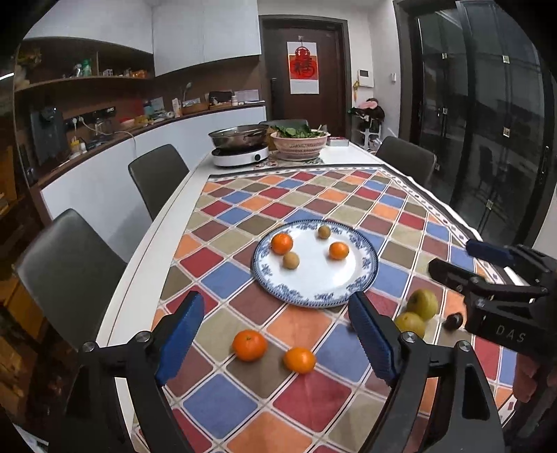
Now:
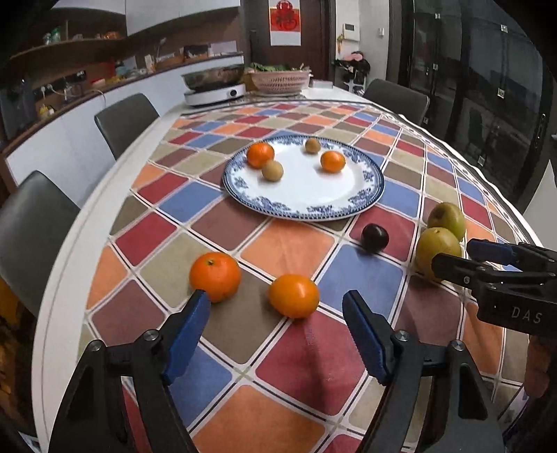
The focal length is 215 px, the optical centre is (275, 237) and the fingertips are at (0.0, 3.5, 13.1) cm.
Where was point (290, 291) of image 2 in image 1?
[297, 357]
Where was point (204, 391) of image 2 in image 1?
[237, 414]
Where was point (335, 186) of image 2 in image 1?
[338, 275]
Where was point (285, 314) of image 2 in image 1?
[293, 370]
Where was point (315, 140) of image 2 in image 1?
[327, 227]
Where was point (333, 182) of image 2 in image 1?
[337, 270]
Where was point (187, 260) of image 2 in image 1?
[227, 329]
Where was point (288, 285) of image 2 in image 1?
[296, 354]
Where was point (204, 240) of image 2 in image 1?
[239, 316]
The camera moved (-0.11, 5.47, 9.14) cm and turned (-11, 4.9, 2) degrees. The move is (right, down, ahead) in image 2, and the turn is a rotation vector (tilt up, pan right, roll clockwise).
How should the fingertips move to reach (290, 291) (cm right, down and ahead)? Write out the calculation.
Same point in image 1: (297, 357)
Lens distortion: too large to triangulate
Depth ≈ 14.2 cm
Right of the camera = (x − centre x) × depth ÷ focal length = (290 − 275) × 14.2 ÷ 215 = 1.0 cm
Down from the camera = (y − centre y) × depth ÷ focal length = (291 − 237) × 14.2 ÷ 215 = 3.6 cm
From the fingertips = (right, down, depth) − fingertips = (1.0, 3.6, 14.2) − (0.0, 3.5, 13.1) = (1.0, 0.1, 1.1) cm
Would closing now pinch that exact spot? maybe
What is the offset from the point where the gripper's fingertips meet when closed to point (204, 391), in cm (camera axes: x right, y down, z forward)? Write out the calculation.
Same point in image 1: (237, 414)
Lens distortion: too large to triangulate
Depth ≈ 11.5 cm
Right of the camera ≈ -5.0 cm
Down from the camera ≈ 10.7 cm
From the fingertips = (right, down, depth) − fingertips = (-5.0, 10.7, 11.5) − (0.0, 3.5, 13.1) = (-5.0, 7.2, -1.6) cm
Would closing now pinch that exact spot? no
